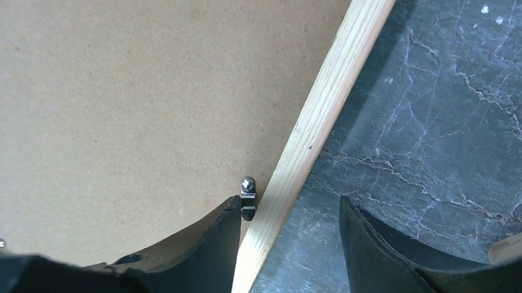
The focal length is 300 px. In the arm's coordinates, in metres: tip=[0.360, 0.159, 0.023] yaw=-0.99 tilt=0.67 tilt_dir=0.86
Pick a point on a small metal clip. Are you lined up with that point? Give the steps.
Small metal clip: pixel (247, 183)
Where the gripper would land if lowered straight down: (291, 200)
Offset right in the picture ≈ -0.024 m
Offset up in the picture ≈ 0.007 m
Picture right, in the arm's axes = (cos(yaw), sin(yaw)) = (cos(-0.99), sin(-0.99)) = (0.549, -0.836)
Picture up, in the arm's axes = (-sin(yaw), cos(yaw)) = (0.836, 0.549)
Move = offset right × picture right + offset up × picture up = -0.024 × (0.549, -0.836) + 0.007 × (0.836, 0.549) = (-0.007, 0.024) m
New position = tip + move = (0.360, 0.159) + (-0.007, 0.024) = (0.353, 0.183) m
Distance to move = √((-0.007)² + 0.024²) = 0.025 m
Lined up (within 0.02 m)? 0.025 ≥ 0.02, so no
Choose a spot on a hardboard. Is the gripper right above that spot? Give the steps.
Hardboard: pixel (154, 88)
Where the gripper would land if lowered straight down: (291, 200)
Offset right in the picture ≈ -0.072 m
Offset up in the picture ≈ 0.056 m
Picture right, in the arm's axes = (cos(yaw), sin(yaw)) = (cos(-0.99), sin(-0.99)) = (0.549, -0.836)
Picture up, in the arm's axes = (-sin(yaw), cos(yaw)) = (0.836, 0.549)
Move = offset right × picture right + offset up × picture up = -0.072 × (0.549, -0.836) + 0.056 × (0.836, 0.549) = (0.007, 0.091) m
New position = tip + move = (0.360, 0.159) + (0.007, 0.091) = (0.367, 0.250) m
Distance to move = √(0.007² + 0.091²) = 0.091 m
Lined up (within 0.02 m)? 0.091 ≥ 0.02, so no
